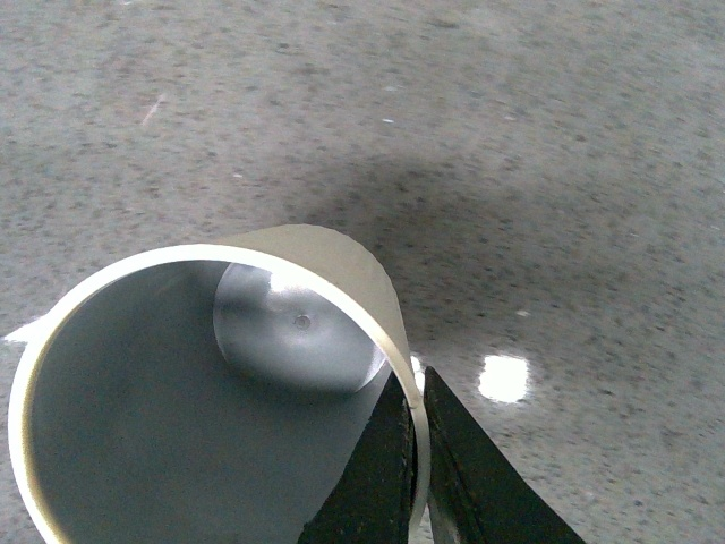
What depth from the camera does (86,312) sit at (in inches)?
3.27

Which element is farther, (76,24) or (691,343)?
(76,24)

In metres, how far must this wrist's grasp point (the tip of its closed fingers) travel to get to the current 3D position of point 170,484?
0.062

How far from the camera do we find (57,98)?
0.746 ft

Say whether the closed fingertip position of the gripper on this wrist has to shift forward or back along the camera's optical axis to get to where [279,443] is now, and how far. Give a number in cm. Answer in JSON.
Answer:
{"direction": "forward", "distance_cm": 4.2}

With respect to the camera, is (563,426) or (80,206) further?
(80,206)

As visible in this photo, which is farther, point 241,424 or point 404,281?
point 404,281

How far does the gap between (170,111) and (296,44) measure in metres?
0.069

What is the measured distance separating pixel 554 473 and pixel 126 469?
0.578ft

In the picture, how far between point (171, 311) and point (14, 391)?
56 millimetres

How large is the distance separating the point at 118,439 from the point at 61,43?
0.720 ft

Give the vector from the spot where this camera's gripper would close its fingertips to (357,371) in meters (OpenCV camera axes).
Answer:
(-0.010, 0.012, 0.068)

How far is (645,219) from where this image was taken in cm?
18.8

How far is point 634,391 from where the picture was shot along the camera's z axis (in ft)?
0.633

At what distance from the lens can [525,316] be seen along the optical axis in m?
0.198

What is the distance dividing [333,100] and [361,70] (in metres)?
0.018

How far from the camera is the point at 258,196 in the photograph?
213 mm

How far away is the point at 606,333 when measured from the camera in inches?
7.60

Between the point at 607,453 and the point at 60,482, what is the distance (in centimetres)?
20.2

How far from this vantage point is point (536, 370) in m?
0.199

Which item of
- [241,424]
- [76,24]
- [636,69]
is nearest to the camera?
[241,424]

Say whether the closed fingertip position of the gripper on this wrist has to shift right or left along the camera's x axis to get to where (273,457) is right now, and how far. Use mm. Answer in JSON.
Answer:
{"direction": "left", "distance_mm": 35}

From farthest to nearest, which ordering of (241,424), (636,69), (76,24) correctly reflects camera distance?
1. (76,24)
2. (636,69)
3. (241,424)

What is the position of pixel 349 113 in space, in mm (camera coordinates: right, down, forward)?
(-6, -74, 204)

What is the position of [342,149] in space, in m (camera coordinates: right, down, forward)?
(-0.009, -0.059, 0.206)

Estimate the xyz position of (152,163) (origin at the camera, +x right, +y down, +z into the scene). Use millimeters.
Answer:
(-104, -56, 221)

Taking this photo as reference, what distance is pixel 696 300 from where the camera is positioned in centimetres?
18.7
